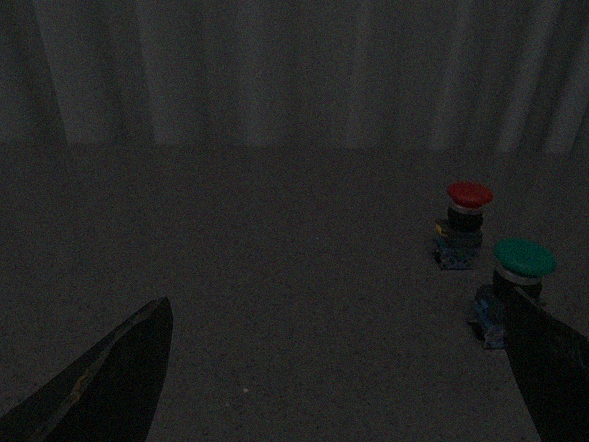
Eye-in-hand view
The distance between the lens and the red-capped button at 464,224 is 34.9cm.
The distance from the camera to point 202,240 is 41.1cm.
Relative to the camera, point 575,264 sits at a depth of 38.3cm.
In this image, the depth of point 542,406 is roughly 8.5cm.
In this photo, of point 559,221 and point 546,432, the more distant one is point 559,221.
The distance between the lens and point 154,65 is 60.9cm.
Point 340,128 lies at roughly 66.0cm from the camera.
